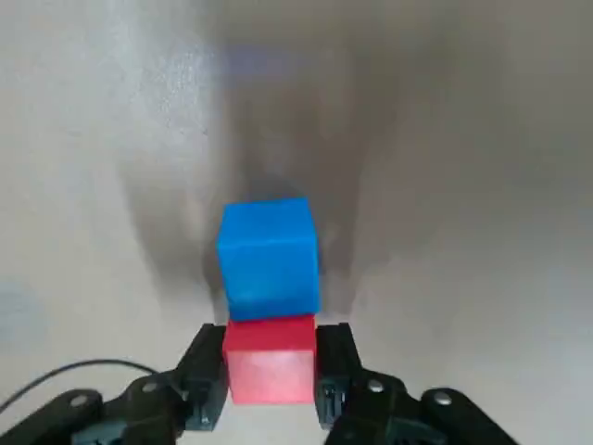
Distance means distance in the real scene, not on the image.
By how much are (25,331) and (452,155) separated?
0.714 ft

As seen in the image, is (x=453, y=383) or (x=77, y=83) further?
(x=453, y=383)

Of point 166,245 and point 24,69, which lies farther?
point 166,245

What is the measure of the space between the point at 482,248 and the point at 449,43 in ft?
0.314

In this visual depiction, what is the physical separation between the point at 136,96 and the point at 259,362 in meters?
0.105

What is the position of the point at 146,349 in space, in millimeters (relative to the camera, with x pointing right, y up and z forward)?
(-80, -64, 187)

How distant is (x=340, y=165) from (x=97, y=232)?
0.355 feet

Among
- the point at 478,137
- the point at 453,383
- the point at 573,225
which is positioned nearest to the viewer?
the point at 478,137

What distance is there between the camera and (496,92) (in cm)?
14.0

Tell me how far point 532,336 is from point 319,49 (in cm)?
19.4

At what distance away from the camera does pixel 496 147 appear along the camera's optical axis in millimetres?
150

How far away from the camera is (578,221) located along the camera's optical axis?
0.559 feet

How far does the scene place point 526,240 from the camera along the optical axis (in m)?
0.173

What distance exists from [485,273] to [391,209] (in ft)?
0.213

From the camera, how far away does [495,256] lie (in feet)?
0.578

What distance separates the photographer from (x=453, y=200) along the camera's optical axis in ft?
0.526

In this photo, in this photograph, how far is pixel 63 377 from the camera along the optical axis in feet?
0.628

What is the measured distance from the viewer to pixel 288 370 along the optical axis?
0.122m

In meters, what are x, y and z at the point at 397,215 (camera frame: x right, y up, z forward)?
(0.044, 0.005, 0.162)

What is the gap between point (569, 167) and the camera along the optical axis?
0.515 feet

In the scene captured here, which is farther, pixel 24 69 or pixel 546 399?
pixel 546 399

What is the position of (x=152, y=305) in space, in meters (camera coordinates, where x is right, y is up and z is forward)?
(-0.072, -0.039, 0.174)

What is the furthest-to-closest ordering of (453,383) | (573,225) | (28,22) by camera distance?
(453,383) > (573,225) > (28,22)
